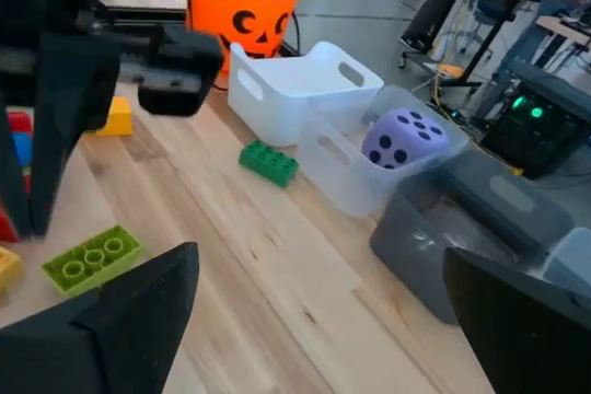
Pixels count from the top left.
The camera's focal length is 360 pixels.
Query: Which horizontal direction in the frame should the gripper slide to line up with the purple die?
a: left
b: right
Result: b
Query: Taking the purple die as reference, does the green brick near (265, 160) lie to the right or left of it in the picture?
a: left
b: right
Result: a
